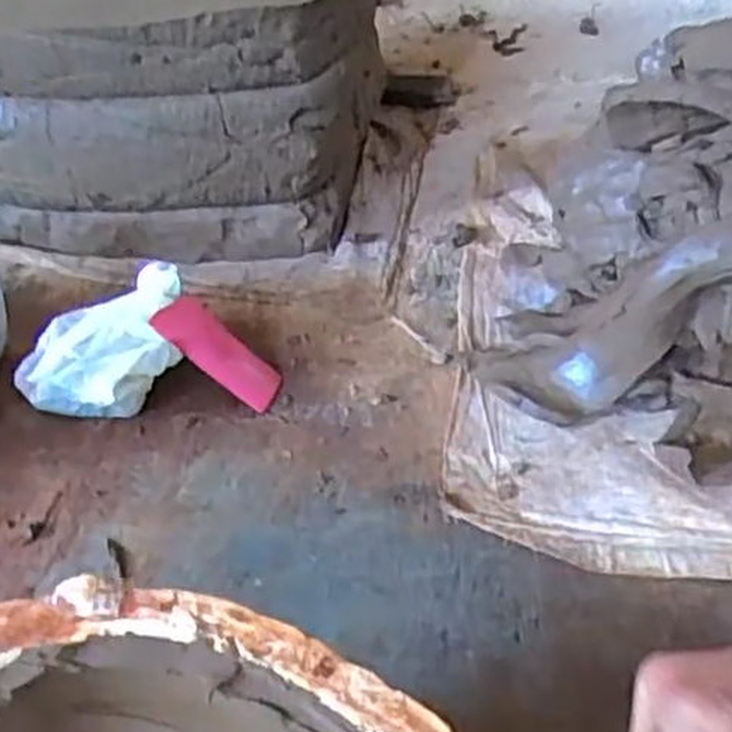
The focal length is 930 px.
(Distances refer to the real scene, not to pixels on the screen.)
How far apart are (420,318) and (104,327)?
256 mm

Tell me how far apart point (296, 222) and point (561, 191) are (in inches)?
9.25

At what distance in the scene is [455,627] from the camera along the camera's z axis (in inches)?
22.06

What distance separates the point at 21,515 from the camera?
24.87 inches

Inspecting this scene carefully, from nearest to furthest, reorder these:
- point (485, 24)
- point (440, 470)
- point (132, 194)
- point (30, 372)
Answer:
point (440, 470), point (30, 372), point (132, 194), point (485, 24)

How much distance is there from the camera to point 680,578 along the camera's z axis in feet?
1.885

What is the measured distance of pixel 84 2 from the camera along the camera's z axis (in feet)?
3.068

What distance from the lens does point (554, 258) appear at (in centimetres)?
81.1

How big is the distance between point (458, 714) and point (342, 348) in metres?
0.320

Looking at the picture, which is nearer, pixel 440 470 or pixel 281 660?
pixel 281 660

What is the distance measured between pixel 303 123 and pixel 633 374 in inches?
13.26

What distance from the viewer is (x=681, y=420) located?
658 millimetres

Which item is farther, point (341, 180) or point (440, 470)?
point (341, 180)

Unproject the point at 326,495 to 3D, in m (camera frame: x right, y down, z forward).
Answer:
(-0.028, 0.089, 0.644)

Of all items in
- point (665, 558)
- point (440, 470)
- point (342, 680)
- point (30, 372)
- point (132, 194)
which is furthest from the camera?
point (132, 194)

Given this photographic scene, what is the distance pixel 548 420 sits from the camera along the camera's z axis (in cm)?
66.9

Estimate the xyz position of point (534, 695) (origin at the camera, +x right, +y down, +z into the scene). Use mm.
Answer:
(94, 183, 528)

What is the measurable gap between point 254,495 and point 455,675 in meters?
0.186

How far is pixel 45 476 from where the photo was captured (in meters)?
0.665

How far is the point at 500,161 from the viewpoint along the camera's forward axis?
96.2 centimetres

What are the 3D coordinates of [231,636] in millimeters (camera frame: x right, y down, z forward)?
(-57, 114, 392)

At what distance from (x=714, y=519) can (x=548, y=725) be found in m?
0.180
